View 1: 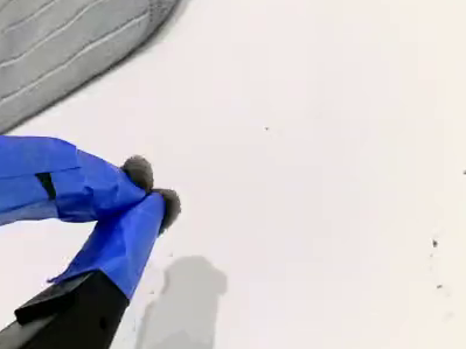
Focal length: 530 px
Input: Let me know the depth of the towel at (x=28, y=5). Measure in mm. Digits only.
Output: 293
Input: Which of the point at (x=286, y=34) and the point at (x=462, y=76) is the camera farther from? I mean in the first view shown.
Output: point at (x=286, y=34)
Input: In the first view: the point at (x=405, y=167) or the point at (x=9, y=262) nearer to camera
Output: point at (x=405, y=167)
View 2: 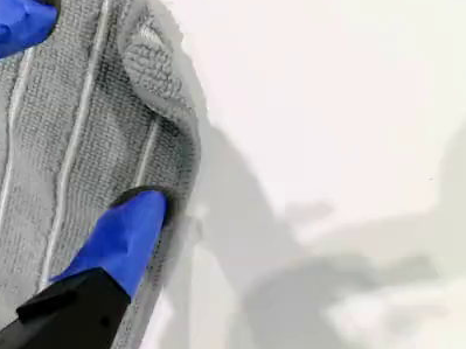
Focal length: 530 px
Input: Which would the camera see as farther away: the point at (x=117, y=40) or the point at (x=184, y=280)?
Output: point at (x=184, y=280)
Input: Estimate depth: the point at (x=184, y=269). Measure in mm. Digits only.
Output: 175
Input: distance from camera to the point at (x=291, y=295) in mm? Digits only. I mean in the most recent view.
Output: 159
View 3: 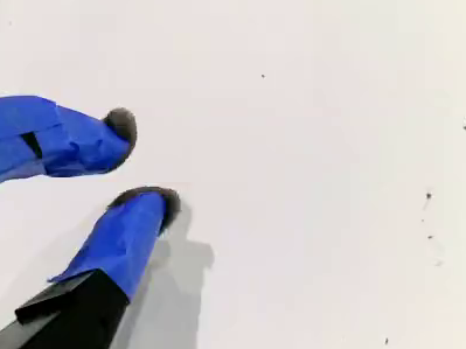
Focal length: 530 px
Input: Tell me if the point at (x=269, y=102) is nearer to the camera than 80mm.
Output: Nope.
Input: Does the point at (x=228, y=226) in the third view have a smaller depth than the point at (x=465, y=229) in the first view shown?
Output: Nope.
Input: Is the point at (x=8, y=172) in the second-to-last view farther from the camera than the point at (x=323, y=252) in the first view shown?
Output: Yep.
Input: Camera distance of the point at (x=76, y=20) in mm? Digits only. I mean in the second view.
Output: 152
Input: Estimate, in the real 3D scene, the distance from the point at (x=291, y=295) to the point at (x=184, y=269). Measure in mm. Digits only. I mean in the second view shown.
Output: 37
